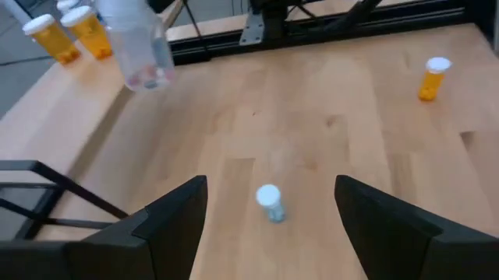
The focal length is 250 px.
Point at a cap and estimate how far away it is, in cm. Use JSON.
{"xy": [40, 22], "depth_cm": 37.7}
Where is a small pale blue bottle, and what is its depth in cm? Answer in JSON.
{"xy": [267, 193], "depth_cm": 28.1}
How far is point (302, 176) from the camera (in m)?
0.350
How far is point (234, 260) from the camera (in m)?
0.306
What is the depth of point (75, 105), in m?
0.336
